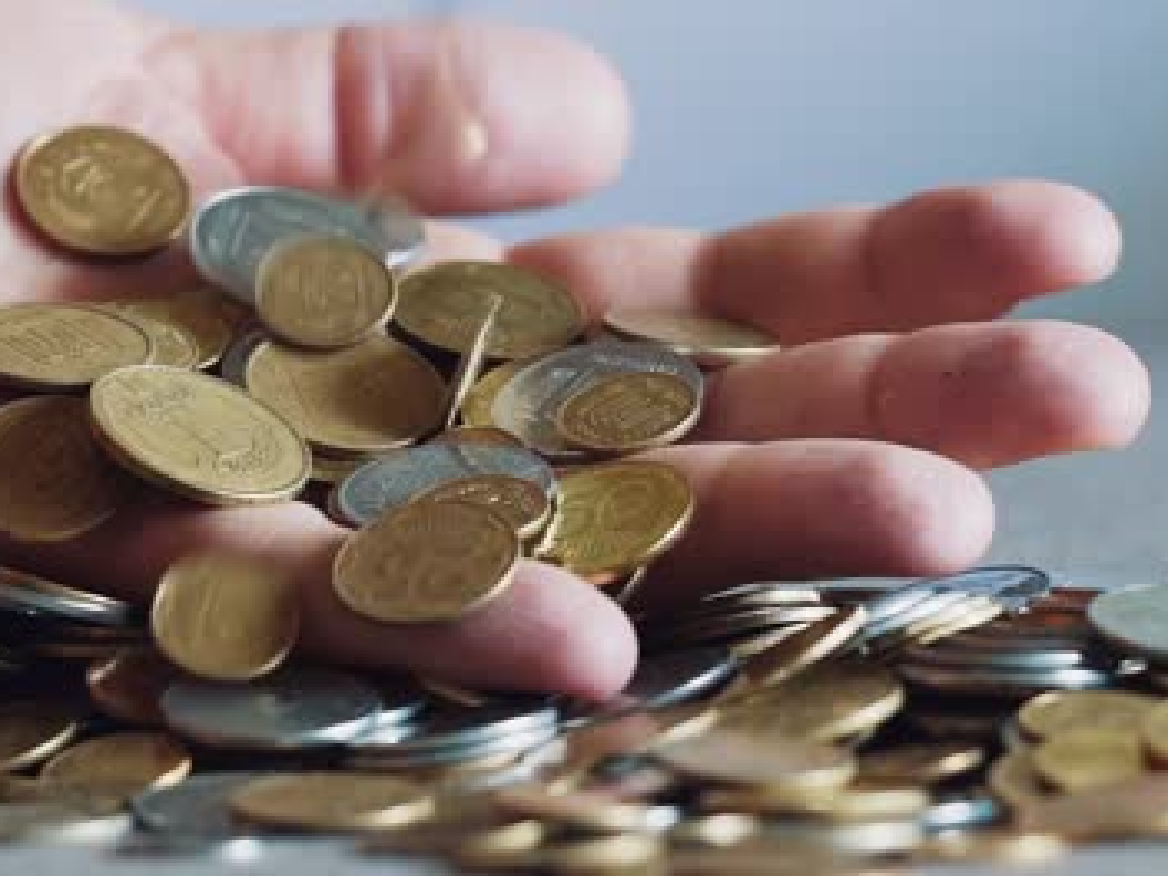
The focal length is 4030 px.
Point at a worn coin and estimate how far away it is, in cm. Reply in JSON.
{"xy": [197, 436], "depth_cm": 44.5}
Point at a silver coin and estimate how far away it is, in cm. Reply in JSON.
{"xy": [287, 217], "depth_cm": 52.2}
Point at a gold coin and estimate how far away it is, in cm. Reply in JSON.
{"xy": [1139, 807], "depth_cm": 37.0}
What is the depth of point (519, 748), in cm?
39.8
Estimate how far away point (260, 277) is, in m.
0.49
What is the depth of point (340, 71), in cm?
56.7
